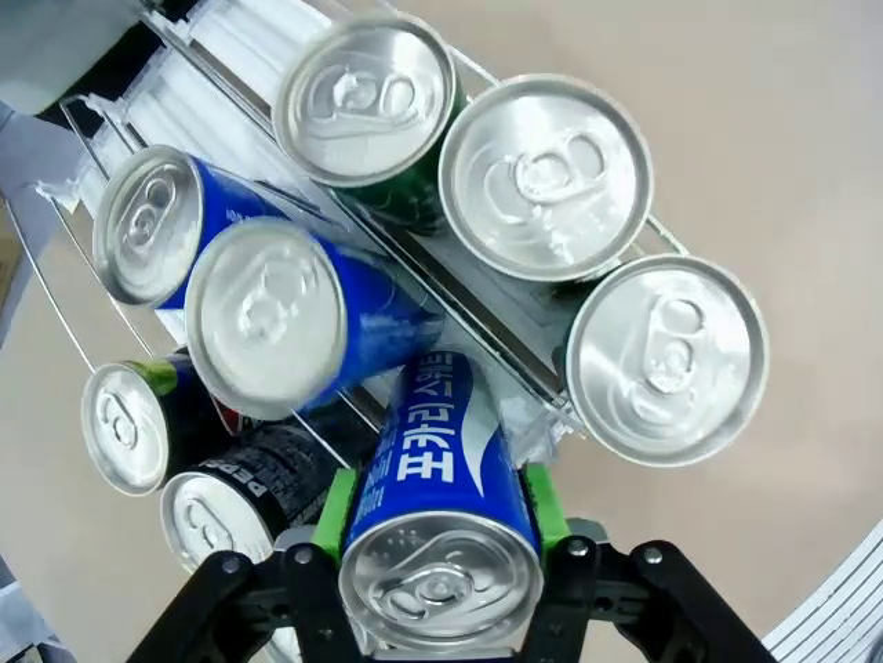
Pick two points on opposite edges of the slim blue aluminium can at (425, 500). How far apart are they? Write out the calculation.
Actual span ≈ 4.2 cm
Endpoints: (358, 500), (524, 500)
Span in pixels = 524 − 358 = 166 px
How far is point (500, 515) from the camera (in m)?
0.10
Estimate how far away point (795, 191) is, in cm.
22.6
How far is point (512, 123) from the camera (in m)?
0.11
